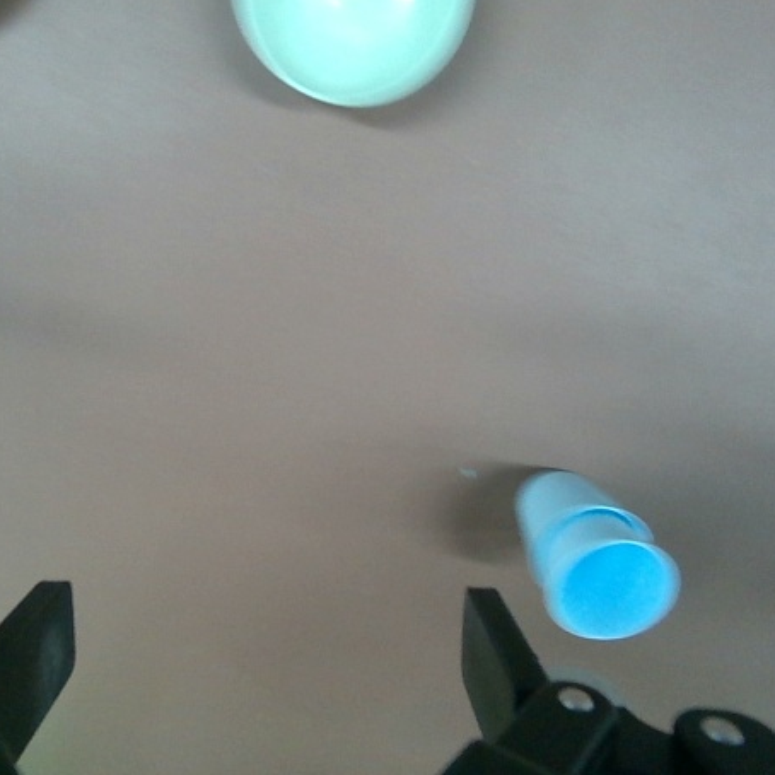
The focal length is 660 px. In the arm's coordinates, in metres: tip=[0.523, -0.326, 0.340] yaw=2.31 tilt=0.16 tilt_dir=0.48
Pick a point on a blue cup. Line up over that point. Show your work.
Blue cup: at (606, 579)
Going straight down, the gripper lands at: (315, 346)
Error right in the image: about 0.190 m
Error up in the image: about -0.135 m
Image right, in the arm's axes = (cos(yaw), sin(yaw)) = (cos(2.31), sin(2.31)) = (-0.674, 0.739)
Image up, in the arm's axes = (-sin(yaw), cos(yaw)) = (-0.739, -0.674)
Move = error right * image right + error up * image up = 0.190 * (-0.674, 0.739) + (-0.135) * (-0.739, -0.674) = (-0.028, 0.231) m
Target = tip + move = (0.523, -0.326) + (-0.028, 0.231) = (0.495, -0.095) m
Length of the move = sqrt((-0.028)^2 + 0.231^2) = 0.233 m
Lined up already (within 0.02 m)? 0.233 >= 0.02, so no
